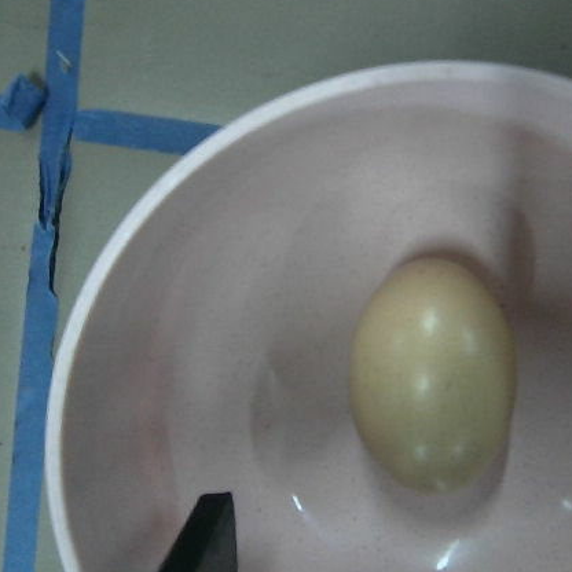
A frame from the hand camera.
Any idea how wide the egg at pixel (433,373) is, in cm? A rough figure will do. 4 cm
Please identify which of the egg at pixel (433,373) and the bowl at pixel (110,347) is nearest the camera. the bowl
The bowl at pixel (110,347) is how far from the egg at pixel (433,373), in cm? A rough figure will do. 7 cm
